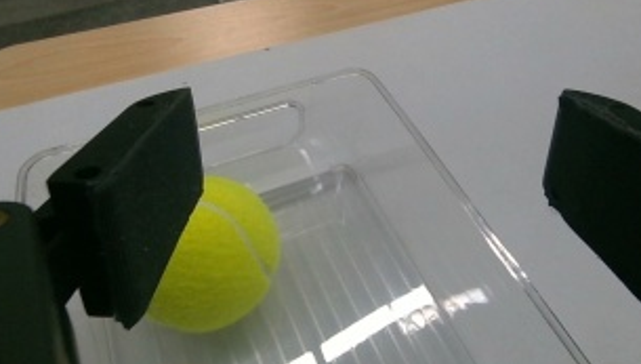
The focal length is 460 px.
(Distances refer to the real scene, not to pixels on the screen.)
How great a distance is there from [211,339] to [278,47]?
0.23 metres

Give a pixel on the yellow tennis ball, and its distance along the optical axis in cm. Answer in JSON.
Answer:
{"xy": [215, 255], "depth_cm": 17.8}

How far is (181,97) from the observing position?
9.2 centimetres

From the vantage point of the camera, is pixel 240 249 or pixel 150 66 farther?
pixel 150 66

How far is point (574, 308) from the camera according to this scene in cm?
23.2

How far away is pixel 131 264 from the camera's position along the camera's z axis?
0.08 metres

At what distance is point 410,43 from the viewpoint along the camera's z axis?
1.182 ft

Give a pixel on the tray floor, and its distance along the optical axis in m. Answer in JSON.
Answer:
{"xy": [394, 304], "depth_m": 0.227}

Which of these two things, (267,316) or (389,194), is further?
(389,194)

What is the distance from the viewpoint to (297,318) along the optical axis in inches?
8.64

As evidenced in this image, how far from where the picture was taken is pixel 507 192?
0.27m

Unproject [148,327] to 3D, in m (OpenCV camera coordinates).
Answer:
(-0.077, 0.065, 0.213)

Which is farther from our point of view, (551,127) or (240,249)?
(551,127)

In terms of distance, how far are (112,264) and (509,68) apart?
0.34m

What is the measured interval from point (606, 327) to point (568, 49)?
240 millimetres

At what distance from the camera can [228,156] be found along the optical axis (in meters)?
0.28

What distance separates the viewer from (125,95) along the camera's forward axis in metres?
0.32

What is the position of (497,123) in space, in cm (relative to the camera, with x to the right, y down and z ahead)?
(12.3, -4.1, 30.8)

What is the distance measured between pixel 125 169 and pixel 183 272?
0.358 ft
